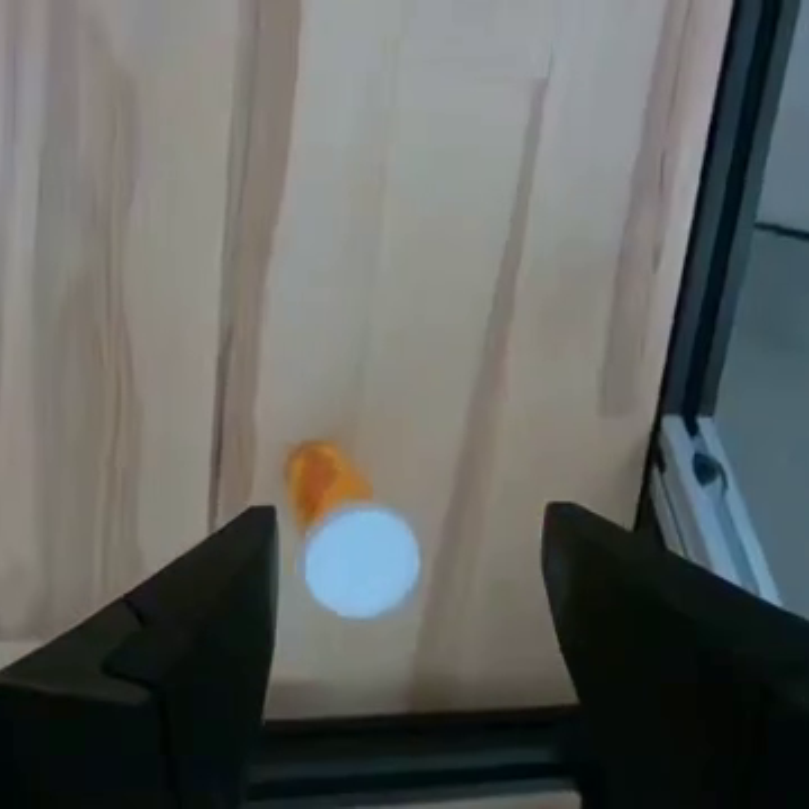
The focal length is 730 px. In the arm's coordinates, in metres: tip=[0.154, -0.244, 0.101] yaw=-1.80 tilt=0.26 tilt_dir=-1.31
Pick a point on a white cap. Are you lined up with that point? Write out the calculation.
White cap: pixel (360, 560)
Where the gripper would land: (293, 392)
Gap right in the image ≈ 0.005 m
Gap up in the image ≈ -0.027 m
Image right, in the arm's axes = (cos(yaw), sin(yaw)) = (cos(-1.80), sin(-1.80)) = (-0.227, -0.974)
Image up, in the arm's axes = (-sin(yaw), cos(yaw)) = (0.974, -0.227)
Move = gap right × image right + gap up × image up = 0.005 × (-0.227, -0.974) + (-0.027) × (0.974, -0.227) = (-0.027, 0.001) m
Goal = tip + move = (0.154, -0.244) + (-0.027, 0.001) = (0.127, -0.243) m
Length of the move = √((-0.027)² + 0.001²) = 0.027 m
Lined up (within 0.02 m)? 0.027 ≥ 0.02, so no
